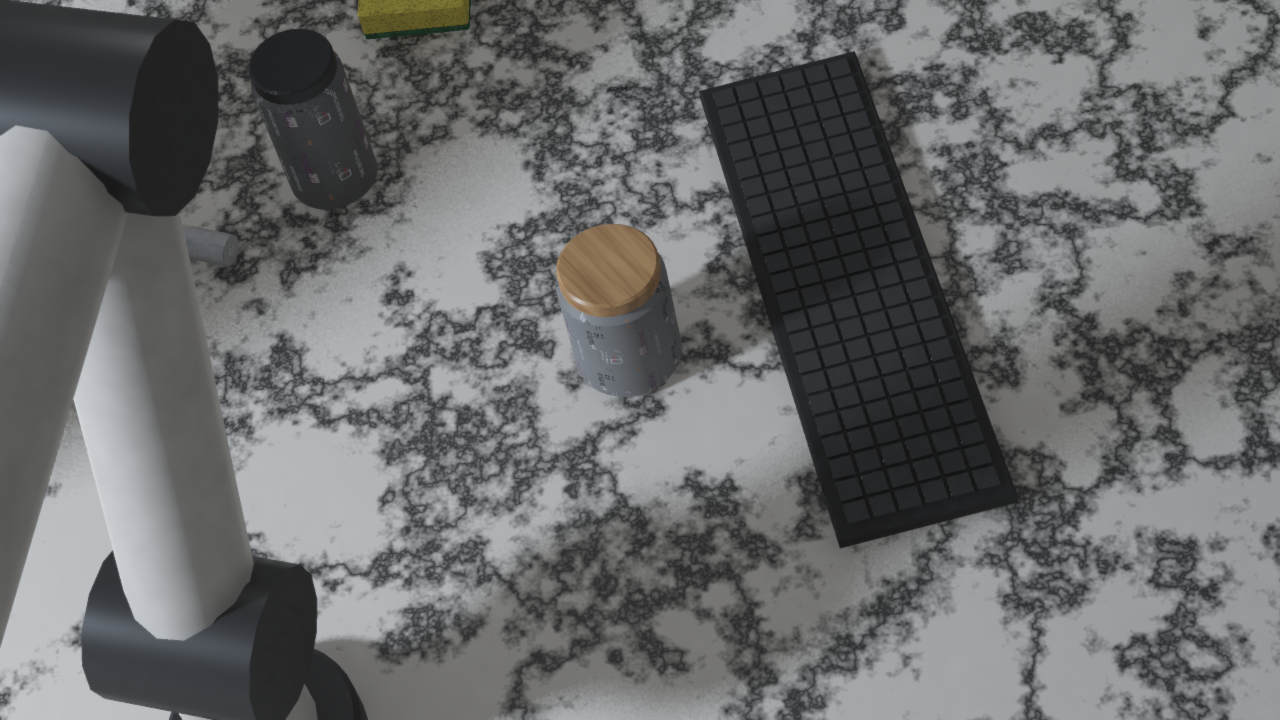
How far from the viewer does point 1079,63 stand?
1.922 metres

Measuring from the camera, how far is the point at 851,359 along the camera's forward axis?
177.3 cm

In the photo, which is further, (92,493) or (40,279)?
(92,493)

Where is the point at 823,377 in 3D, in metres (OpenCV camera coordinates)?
(0.135, 0.013, 1.767)

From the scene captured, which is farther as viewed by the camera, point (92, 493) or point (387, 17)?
point (387, 17)

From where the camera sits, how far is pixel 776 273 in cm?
182.9

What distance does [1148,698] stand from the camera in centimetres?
161.1

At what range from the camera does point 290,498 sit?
1790 mm

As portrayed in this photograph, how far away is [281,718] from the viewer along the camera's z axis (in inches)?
60.16

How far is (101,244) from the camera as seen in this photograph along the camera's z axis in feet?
4.063

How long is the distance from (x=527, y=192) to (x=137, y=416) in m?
0.615

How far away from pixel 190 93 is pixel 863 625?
0.643m

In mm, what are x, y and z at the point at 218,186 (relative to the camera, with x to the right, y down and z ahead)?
(-344, -142, 1969)

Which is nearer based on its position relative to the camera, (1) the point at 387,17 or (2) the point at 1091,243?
(2) the point at 1091,243

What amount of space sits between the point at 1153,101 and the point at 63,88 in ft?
3.166

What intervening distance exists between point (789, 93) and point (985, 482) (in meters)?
0.392

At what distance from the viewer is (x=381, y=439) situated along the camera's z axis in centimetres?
180.9

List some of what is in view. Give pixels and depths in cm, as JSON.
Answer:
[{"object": "keyboard", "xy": [854, 303], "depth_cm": 180.4}, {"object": "battery", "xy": [211, 245], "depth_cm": 190.4}]
